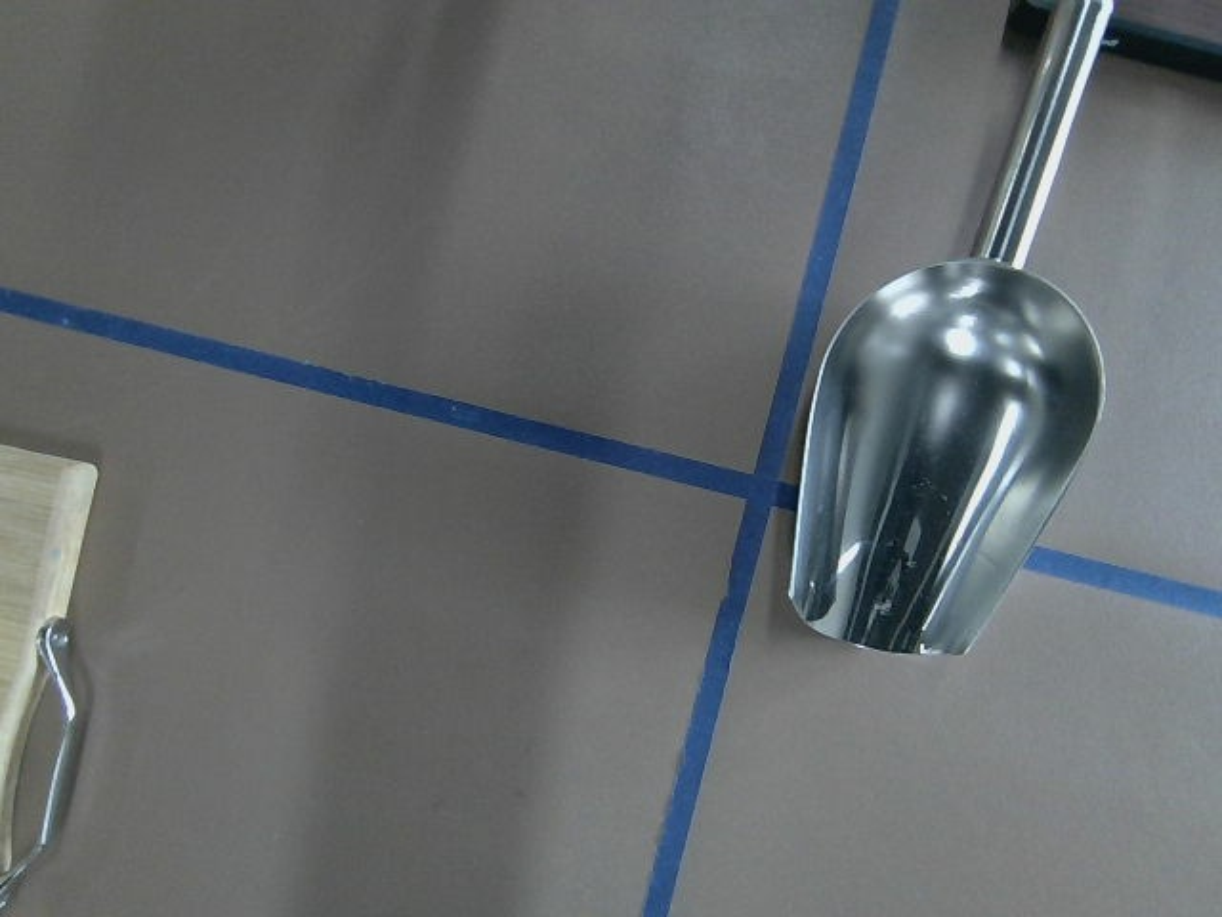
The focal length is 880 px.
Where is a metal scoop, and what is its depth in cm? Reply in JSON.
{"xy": [946, 449], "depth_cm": 31.7}
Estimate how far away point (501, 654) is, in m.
0.35
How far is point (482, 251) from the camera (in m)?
0.35
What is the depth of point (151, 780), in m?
0.35
